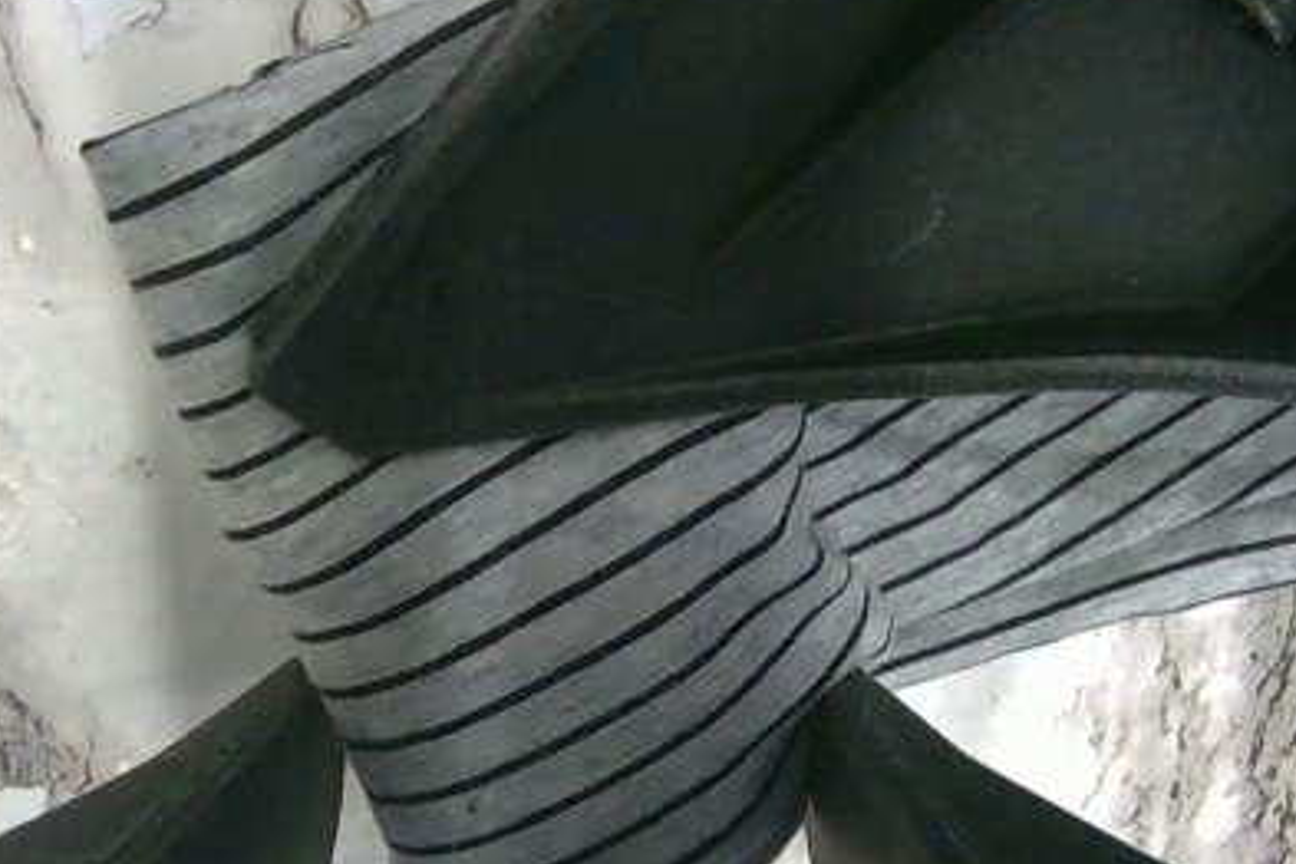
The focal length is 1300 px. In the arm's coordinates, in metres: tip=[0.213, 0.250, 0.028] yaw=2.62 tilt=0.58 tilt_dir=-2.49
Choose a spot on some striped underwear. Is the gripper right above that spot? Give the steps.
Striped underwear: at (568, 638)
Spot straight below the gripper: (566, 682)
Error right in the picture ≈ -0.005 m
Error up in the picture ≈ 0.019 m
Picture right, in the arm's axes = (cos(yaw), sin(yaw)) = (cos(2.62), sin(2.62)) = (-0.867, 0.498)
Picture up, in the arm's axes = (-sin(yaw), cos(yaw)) = (-0.498, -0.867)
Move = error right × picture right + error up × picture up = -0.005 × (-0.867, 0.498) + 0.019 × (-0.498, -0.867) = (-0.005, -0.019) m
New position = tip + move = (0.213, 0.250) + (-0.005, -0.019) = (0.208, 0.231) m
Distance to move = √((-0.005)² + (-0.019)²) = 0.01965 m
Lined up (within 0.02 m)? 0.01965 < 0.02, so yes
